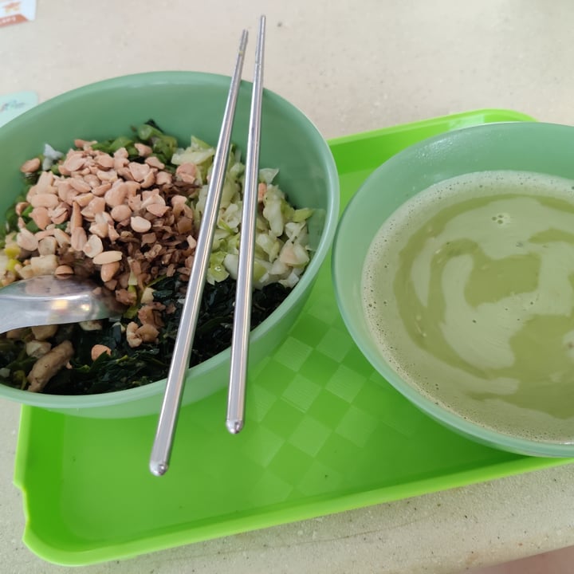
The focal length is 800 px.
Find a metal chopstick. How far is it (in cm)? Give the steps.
Pixel: (194, 285)
Endpoints: (155, 473), (245, 30)
Span in pixels = √((245 − 155)² + (473 − 30)²) = 452 px
Real span ≈ 21.5 cm
Depth = focal length × real span / span in pixels = 800 × 21.5 / 452 = 38.1 cm
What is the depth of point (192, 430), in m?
0.442
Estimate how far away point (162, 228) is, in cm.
46.3
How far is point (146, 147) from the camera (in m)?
0.510
